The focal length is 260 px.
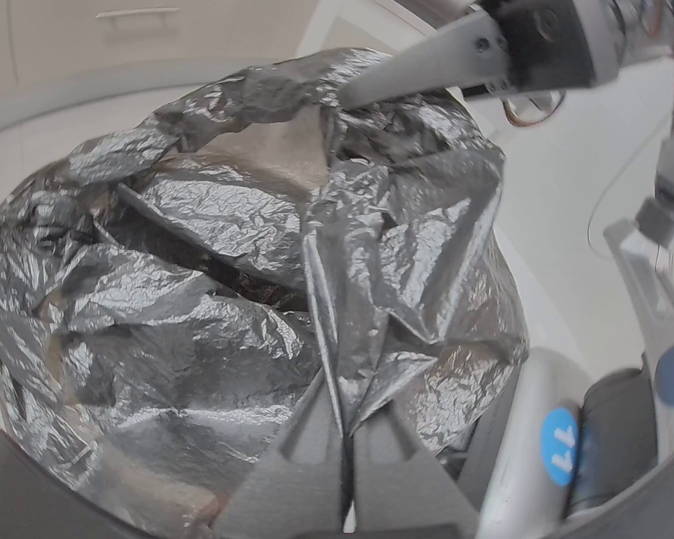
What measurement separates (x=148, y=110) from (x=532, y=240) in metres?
1.389

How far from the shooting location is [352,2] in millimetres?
206

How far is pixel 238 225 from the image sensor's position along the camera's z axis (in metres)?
0.140

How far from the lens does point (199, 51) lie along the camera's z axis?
405 mm

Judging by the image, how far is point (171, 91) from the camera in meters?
0.481

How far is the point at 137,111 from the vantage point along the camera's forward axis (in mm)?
412

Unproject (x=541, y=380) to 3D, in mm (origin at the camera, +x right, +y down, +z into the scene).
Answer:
(301, 178, 313)

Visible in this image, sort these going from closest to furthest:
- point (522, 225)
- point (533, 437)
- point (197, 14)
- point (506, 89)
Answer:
point (506, 89), point (533, 437), point (197, 14), point (522, 225)

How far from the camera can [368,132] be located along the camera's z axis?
0.094 metres

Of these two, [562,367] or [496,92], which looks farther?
[562,367]

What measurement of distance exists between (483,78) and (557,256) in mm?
1209

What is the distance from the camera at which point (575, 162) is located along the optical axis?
0.688 metres

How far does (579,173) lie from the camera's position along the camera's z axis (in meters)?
0.696

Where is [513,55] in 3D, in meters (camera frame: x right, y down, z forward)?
(0.072, -0.084, 0.069)

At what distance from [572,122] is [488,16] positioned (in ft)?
3.475

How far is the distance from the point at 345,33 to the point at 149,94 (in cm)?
51.6

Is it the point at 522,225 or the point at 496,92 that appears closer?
the point at 496,92

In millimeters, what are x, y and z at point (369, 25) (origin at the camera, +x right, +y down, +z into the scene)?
(39, -296, 230)

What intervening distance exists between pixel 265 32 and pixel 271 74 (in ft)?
1.938

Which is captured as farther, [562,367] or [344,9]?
[562,367]

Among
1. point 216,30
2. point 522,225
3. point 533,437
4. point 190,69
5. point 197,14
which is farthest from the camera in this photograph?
point 522,225

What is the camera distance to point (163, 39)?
325 mm

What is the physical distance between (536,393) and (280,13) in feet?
2.988
